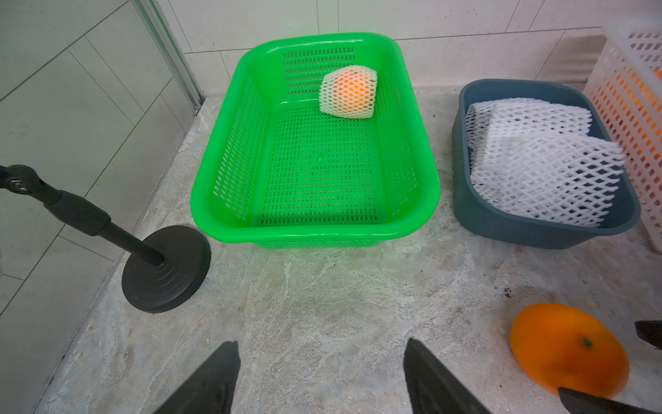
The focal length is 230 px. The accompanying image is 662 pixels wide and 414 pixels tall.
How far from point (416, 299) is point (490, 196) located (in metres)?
0.154

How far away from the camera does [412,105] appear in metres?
0.293

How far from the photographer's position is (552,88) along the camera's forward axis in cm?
33.8

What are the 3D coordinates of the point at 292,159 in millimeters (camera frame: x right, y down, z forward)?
(-52, -88, 393)

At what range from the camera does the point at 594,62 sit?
1.455 feet

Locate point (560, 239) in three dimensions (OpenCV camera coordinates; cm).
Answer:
(26.3, 2.4, 25.5)

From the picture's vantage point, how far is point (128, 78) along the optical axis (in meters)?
0.400

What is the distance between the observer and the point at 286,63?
427 millimetres

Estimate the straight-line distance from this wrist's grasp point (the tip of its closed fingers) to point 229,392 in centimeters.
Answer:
3.7

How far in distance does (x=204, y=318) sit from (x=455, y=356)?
0.283 metres

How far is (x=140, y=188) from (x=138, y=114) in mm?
128

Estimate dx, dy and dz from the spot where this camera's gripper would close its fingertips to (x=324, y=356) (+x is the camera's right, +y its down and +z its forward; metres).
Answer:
(0.002, 0.091, 0.153)

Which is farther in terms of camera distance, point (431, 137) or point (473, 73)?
point (473, 73)

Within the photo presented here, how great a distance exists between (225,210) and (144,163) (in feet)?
0.888

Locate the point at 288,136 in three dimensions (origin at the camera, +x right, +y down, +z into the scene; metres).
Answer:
(-0.064, -0.134, 0.422)

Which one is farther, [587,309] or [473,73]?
[473,73]

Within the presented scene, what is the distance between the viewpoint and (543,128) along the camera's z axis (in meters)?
0.273

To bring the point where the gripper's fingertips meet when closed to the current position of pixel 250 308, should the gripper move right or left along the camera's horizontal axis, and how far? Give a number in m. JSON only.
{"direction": "left", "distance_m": 0.087}

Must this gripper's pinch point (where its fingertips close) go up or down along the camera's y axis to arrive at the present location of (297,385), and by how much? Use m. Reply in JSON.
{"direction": "down", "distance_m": 0.113}

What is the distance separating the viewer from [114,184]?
380mm

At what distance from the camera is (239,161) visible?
334 mm

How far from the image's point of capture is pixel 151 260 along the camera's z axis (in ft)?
0.935

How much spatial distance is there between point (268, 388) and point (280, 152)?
31.8cm

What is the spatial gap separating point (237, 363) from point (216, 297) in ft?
0.732

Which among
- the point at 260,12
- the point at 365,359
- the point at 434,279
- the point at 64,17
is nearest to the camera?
the point at 365,359

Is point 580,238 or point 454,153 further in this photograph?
point 454,153

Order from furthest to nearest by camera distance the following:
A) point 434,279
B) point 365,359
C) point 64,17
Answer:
1. point 64,17
2. point 434,279
3. point 365,359
